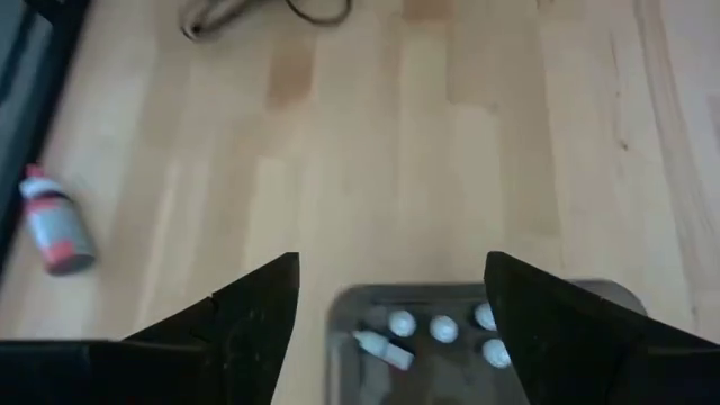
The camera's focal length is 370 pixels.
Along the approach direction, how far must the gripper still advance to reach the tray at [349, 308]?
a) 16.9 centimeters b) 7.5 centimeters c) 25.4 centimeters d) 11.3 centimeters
a
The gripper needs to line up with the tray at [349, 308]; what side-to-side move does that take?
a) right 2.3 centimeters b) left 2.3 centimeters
b
